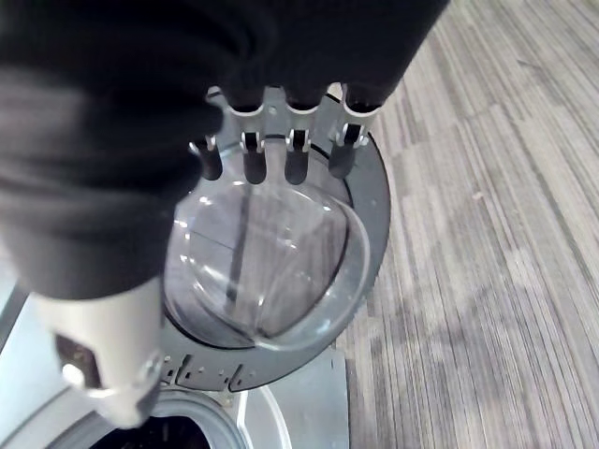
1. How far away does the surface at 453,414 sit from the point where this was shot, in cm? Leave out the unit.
53.4
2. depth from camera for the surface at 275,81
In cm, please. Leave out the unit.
7.6
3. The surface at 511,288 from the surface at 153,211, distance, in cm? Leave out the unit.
70.4
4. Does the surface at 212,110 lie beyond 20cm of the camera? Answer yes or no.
no
